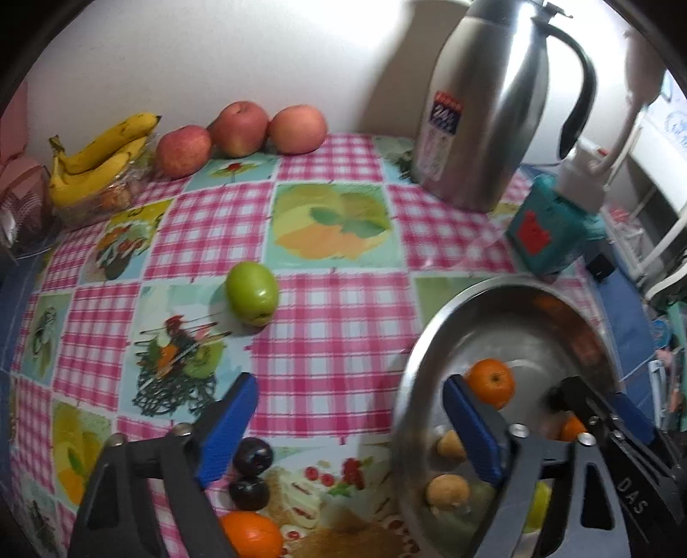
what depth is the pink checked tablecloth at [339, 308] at Maybe 0.196 m.
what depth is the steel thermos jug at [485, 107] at Maybe 0.164 m.
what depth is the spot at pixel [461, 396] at Maybe 0.090 m.
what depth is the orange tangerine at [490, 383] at Maybe 0.147 m.
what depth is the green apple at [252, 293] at Maybe 0.161 m.
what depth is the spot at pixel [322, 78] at Maybe 0.256 m.
